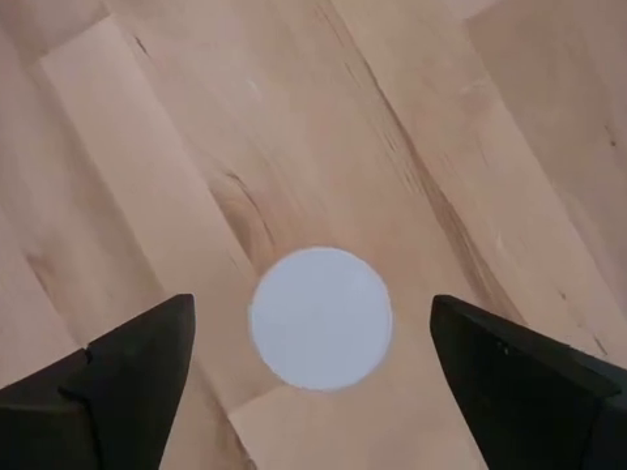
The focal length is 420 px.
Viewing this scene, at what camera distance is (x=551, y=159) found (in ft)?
0.677

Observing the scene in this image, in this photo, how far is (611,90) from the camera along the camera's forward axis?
0.208 m

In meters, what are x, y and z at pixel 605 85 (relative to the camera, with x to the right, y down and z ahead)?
(0.135, -0.070, 0.208)

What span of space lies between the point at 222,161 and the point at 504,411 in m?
0.154

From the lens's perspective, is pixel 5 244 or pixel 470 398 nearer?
pixel 470 398

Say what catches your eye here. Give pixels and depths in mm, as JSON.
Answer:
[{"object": "plank counter", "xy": [98, 156], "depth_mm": 191}, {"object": "white medicine bottle", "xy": [319, 320], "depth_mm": 133}]

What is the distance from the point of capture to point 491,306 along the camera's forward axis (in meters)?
0.205

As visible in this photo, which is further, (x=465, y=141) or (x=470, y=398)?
(x=465, y=141)

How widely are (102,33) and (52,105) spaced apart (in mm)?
41

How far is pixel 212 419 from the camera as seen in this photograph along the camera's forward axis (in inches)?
7.71

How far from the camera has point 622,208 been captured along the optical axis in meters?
0.209

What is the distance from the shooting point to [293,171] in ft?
0.648

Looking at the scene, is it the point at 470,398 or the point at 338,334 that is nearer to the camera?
the point at 470,398

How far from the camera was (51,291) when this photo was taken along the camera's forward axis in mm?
190

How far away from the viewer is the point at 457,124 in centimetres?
20.3

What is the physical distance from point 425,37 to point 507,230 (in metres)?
0.098

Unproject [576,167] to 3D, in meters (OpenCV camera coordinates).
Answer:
(0.122, -0.031, 0.207)

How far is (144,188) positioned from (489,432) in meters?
0.168
